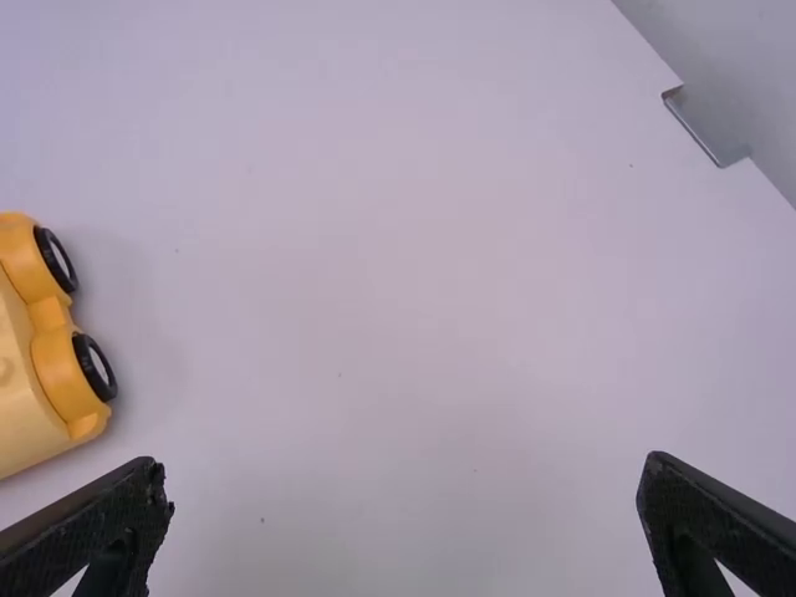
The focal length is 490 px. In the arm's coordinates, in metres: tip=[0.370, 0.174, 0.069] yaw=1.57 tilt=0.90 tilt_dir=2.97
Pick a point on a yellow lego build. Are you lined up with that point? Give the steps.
Yellow lego build: at (56, 373)
Going straight down, the gripper lands at: (347, 504)
Error right in the picture ≈ -0.100 m
Error up in the picture ≈ 0.037 m
Picture right, in the arm's axes = (cos(yaw), sin(yaw)) = (cos(1.57), sin(1.57)) = (0.001, 1.000)
Picture up, in the arm's axes = (-sin(yaw), cos(yaw)) = (-1.000, 0.001)
Move = error right * picture right + error up * picture up = -0.100 * (0.001, 1.000) + 0.037 * (-1.000, 0.001) = (-0.037, -0.100) m
Target = tip + move = (0.370, 0.174) + (-0.037, -0.100) = (0.333, 0.074) m
Length of the move = sqrt((-0.037)^2 + (-0.100)^2) = 0.107 m
Lined up (within 0.02 m)? 0.107 >= 0.02, so no
